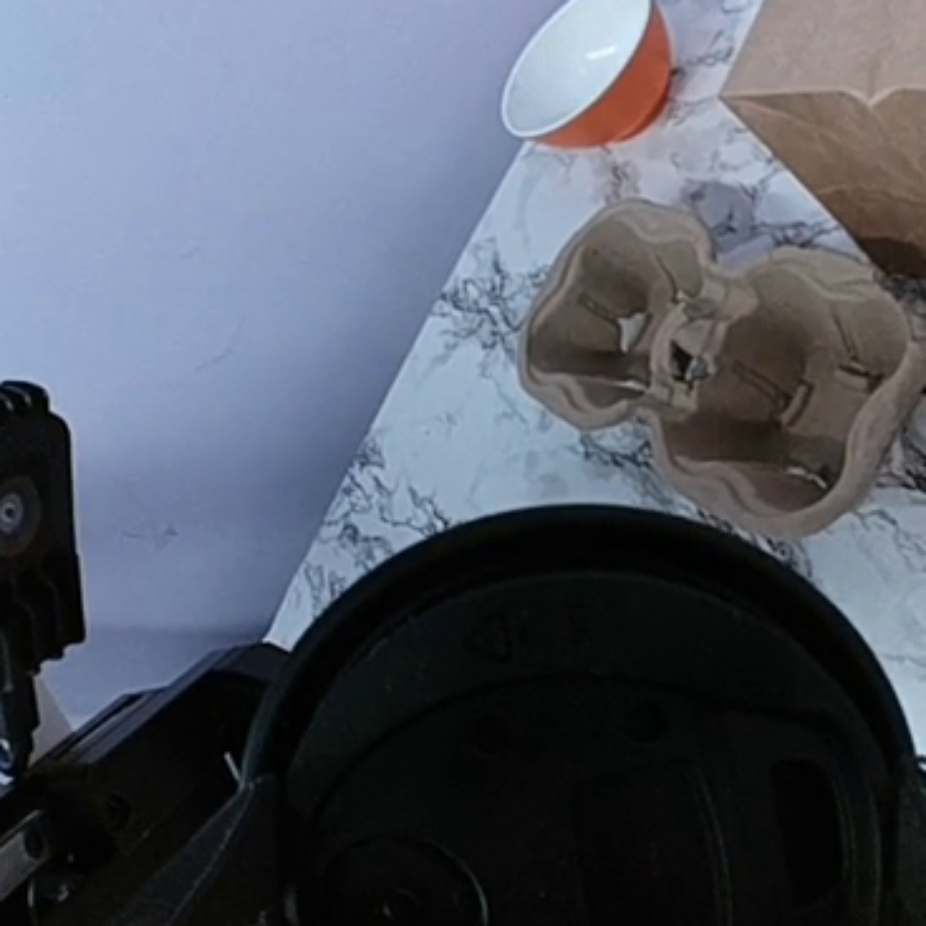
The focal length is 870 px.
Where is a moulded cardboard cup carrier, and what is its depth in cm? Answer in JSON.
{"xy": [720, 359], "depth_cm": 33.3}
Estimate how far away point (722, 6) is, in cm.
49.8
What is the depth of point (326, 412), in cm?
62.6
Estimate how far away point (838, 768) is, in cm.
8.7
